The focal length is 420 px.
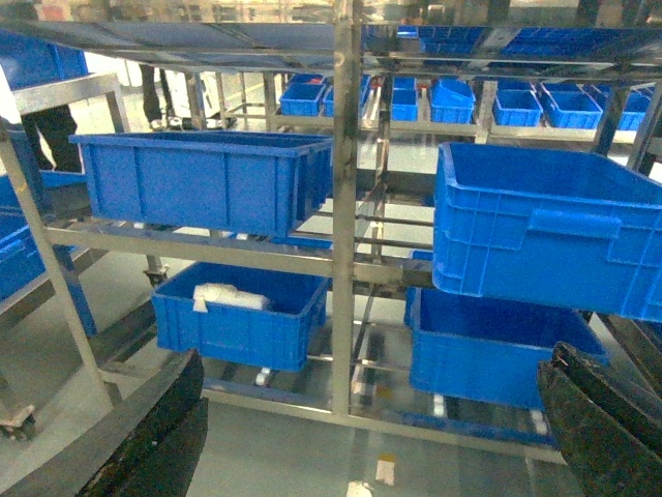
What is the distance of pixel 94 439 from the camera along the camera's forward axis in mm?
70

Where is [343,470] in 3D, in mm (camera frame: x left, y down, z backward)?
(-11, 565, -1119)

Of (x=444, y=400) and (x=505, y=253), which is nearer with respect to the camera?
(x=505, y=253)

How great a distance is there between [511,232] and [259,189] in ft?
1.504

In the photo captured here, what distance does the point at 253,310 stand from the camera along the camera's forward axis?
40.39 inches

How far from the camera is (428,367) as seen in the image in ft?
3.249

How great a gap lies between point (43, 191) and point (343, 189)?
2.068 ft

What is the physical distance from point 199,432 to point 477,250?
1.711 feet

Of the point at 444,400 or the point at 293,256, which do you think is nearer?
the point at 293,256

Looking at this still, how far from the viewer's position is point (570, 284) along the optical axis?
22.48 inches

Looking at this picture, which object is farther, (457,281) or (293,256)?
(293,256)

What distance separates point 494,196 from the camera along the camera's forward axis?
1.765 ft

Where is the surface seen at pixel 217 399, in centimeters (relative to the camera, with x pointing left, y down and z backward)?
(29.6, 33.8, -101.6)

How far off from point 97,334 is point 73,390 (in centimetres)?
44.0

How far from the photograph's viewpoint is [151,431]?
0.249 ft

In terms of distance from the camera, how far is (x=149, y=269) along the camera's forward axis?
5.847ft

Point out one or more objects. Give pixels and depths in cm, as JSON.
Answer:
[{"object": "shelf", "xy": [345, 206], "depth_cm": 69.8}]

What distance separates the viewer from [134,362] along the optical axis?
1417 millimetres
